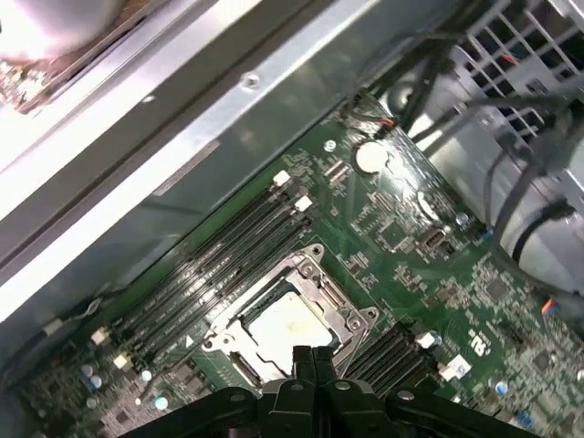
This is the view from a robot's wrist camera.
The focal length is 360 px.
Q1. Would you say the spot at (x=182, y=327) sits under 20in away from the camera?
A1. yes

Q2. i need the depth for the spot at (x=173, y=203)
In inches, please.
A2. 6.1

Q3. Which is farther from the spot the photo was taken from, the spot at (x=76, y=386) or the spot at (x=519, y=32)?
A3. spot at (x=76, y=386)

